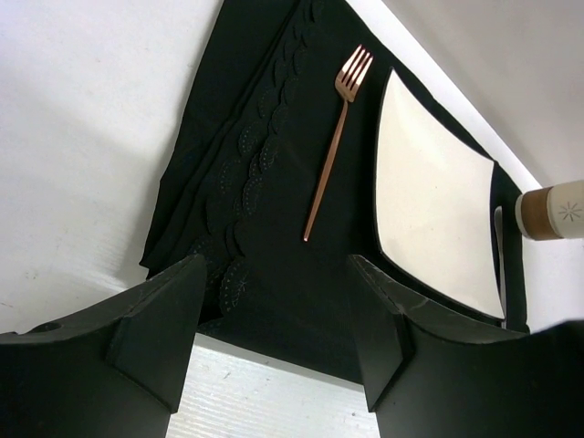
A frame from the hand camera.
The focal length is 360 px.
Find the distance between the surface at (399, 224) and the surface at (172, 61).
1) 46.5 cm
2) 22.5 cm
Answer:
2)
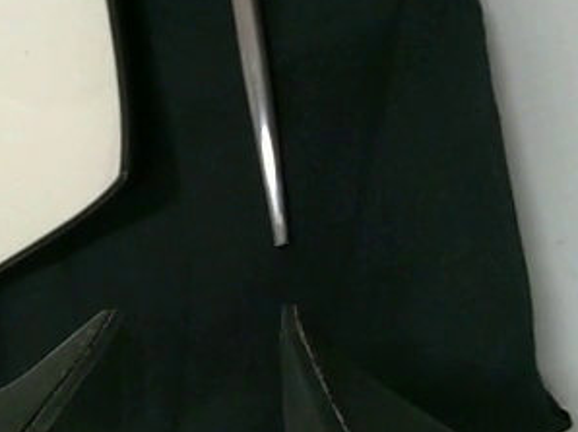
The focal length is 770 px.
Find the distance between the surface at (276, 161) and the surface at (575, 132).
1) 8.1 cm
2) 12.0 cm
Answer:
1)
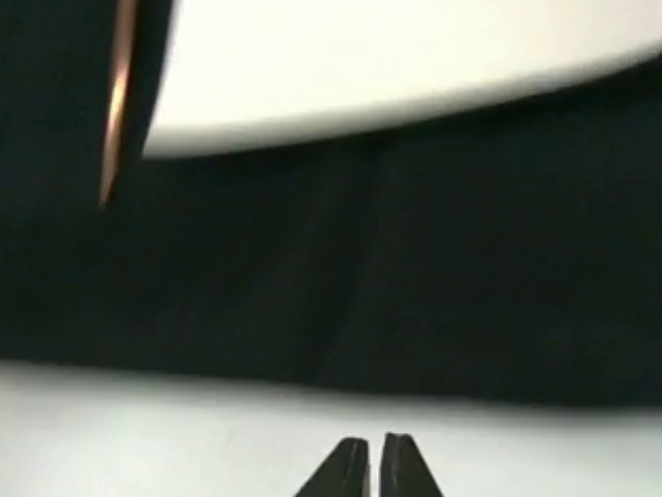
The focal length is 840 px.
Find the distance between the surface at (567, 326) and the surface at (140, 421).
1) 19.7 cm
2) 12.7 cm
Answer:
1)
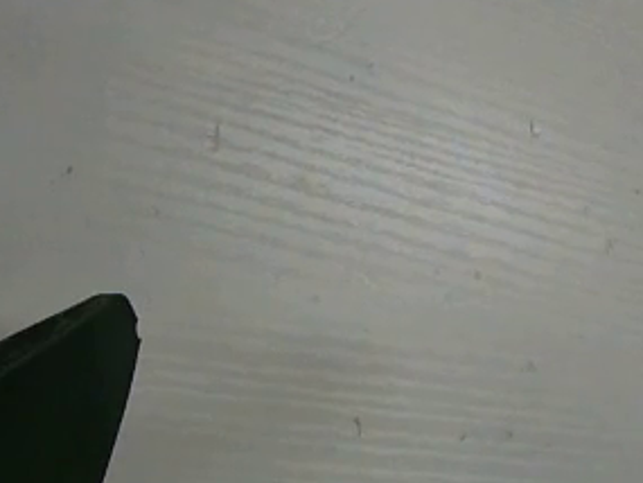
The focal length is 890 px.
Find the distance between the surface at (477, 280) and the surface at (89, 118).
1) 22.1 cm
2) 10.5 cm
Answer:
2)
